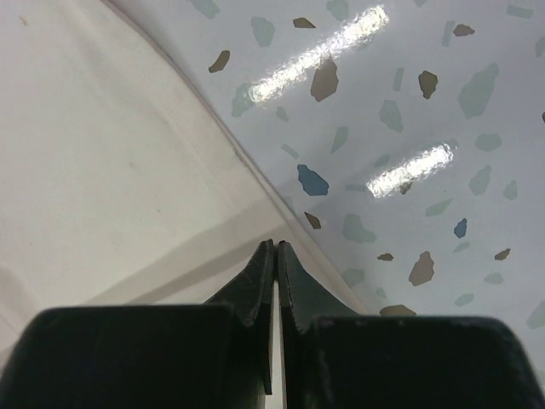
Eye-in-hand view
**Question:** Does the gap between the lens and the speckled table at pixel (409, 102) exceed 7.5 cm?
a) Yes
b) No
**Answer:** a) Yes

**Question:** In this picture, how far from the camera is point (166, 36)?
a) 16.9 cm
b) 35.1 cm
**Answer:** a) 16.9 cm

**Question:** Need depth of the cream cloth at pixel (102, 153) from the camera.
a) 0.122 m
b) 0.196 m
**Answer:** b) 0.196 m

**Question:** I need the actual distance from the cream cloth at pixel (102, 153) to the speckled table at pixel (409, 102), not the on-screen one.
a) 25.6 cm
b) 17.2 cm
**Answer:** b) 17.2 cm

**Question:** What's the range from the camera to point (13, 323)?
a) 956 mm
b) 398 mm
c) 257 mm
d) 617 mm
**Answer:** c) 257 mm

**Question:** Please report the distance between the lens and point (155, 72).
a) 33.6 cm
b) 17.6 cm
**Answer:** b) 17.6 cm

